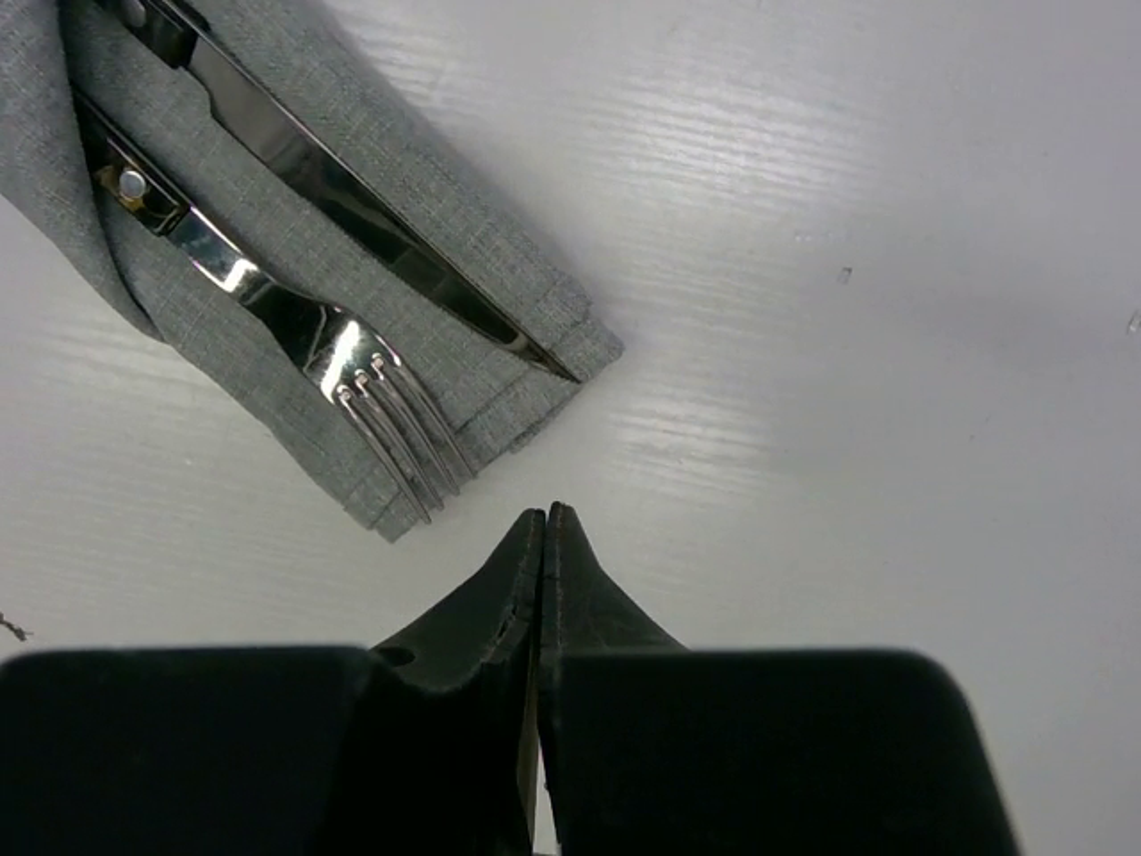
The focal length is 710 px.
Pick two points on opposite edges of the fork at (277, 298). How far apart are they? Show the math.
Actual size: about 13.2 cm
Edges: (77, 92), (459, 486)
Size in the image = sqrt((459 - 77)^2 + (486 - 92)^2) = 549 px
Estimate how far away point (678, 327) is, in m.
0.208
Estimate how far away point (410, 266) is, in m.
0.181
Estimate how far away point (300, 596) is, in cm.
23.4
